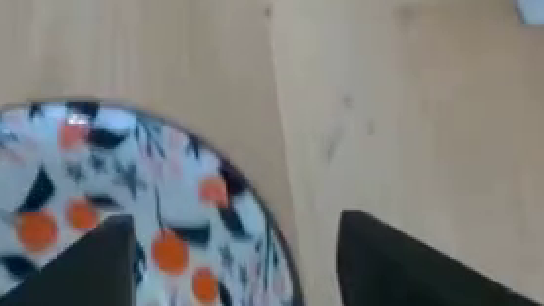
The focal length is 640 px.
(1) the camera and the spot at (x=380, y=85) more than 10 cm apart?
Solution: yes
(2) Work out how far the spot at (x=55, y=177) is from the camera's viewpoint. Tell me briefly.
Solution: 16.8 cm.
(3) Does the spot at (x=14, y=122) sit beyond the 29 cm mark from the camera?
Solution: no
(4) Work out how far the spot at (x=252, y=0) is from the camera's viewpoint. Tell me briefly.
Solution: 24.3 cm.
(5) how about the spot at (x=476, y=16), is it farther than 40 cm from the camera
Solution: no
